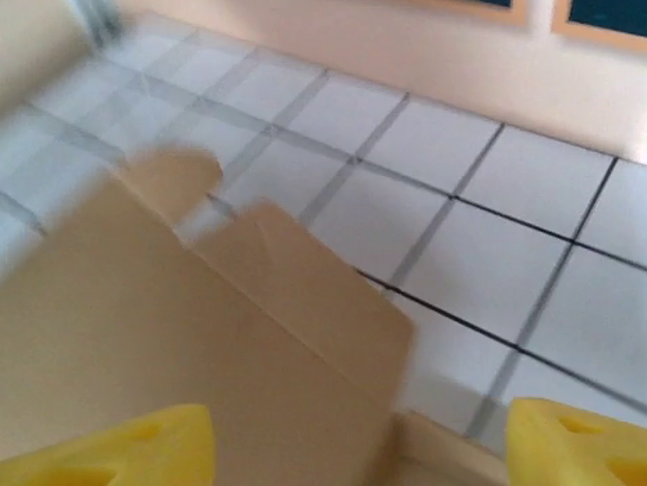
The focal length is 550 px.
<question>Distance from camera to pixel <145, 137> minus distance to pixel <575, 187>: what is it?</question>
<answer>In this image, pixel <145, 137> is behind pixel <575, 187> by roughly 145 mm.</answer>
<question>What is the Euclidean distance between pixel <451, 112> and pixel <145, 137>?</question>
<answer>The 3D distance between pixel <451, 112> and pixel <145, 137> comes to 314 mm.</answer>
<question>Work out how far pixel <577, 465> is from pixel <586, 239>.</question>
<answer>The distance of pixel <577, 465> from pixel <586, 239> is about 377 mm.</answer>
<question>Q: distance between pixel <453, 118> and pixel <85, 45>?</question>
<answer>The straight-line distance between pixel <453, 118> and pixel <85, 45> is 550 mm.</answer>
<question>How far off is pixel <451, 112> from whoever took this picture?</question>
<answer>Looking through the camera, pixel <451, 112> is about 513 mm away.</answer>
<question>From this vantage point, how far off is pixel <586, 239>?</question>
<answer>Pixel <586, 239> appears at a camera distance of 404 mm.</answer>
